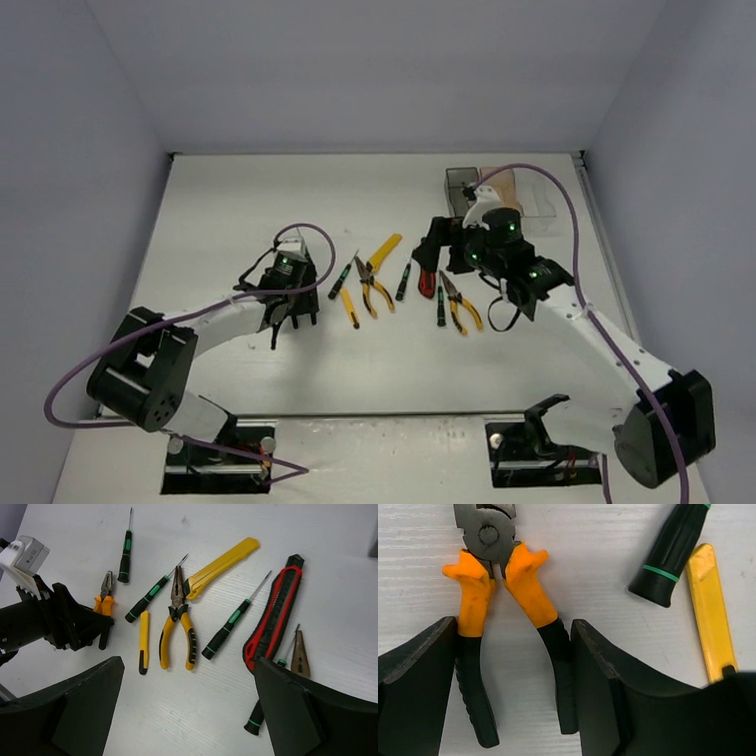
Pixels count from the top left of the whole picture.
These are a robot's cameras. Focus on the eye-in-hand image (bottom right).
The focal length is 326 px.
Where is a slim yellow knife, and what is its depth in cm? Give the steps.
Location: (710, 609)
Endpoints: (694, 615), (725, 609)
Size in the image = √((725 - 694)² + (615 - 609)²) = 32 px
Physical size ≈ 1.5 cm
Distance from the camera = focal length × physical size / size in the image = 326 × 1.5 / 32 = 15.3 cm
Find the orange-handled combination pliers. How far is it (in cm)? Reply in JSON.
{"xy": [484, 542], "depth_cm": 13.2}
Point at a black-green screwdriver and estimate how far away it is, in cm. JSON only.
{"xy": [685, 509], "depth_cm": 14.0}
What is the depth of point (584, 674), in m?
0.112
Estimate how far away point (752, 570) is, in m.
0.161
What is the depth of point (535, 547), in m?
0.146
